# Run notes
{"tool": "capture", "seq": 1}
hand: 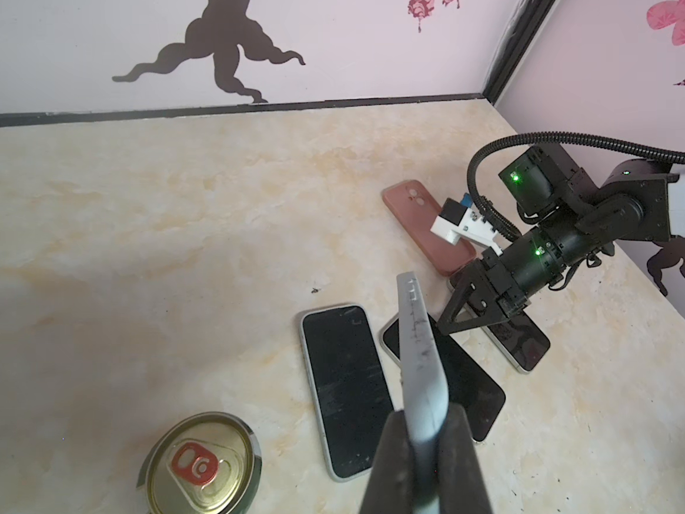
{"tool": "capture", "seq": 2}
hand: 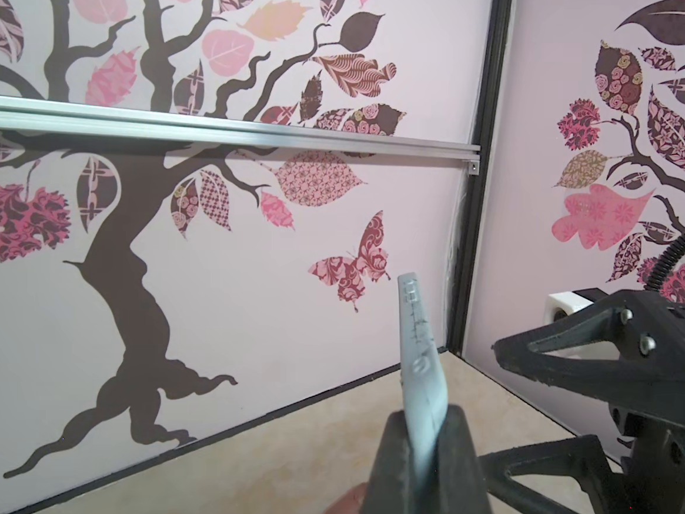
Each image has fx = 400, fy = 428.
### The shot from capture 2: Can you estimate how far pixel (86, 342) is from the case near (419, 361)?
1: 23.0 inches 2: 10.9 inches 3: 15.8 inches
1

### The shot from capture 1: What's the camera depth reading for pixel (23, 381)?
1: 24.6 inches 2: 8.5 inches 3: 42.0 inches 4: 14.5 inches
4

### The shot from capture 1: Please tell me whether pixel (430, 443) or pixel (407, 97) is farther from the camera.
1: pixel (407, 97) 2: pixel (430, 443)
1

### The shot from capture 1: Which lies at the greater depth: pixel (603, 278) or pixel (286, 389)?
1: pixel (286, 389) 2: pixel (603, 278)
2

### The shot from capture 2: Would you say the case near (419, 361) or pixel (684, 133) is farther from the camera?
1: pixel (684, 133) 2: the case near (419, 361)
1

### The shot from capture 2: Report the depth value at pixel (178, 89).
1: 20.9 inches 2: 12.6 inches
1

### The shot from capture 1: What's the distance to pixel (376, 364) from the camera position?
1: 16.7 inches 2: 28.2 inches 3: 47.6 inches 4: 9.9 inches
1

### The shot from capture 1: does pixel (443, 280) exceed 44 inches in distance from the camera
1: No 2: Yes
1

